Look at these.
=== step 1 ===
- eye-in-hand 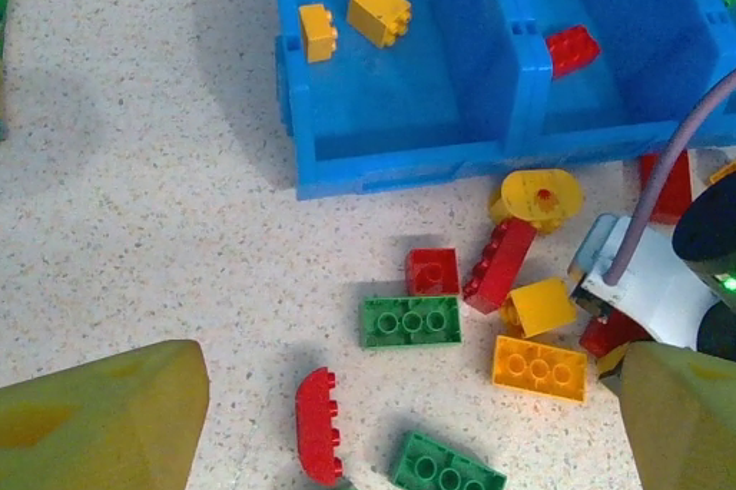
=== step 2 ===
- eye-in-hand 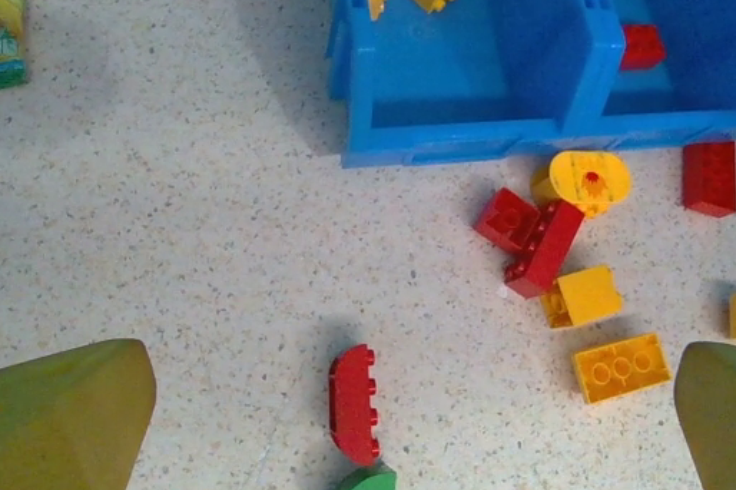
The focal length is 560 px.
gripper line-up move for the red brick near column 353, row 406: 3.1 cm to the left, then 18.3 cm down
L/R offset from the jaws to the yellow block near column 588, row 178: 12.2 cm to the right
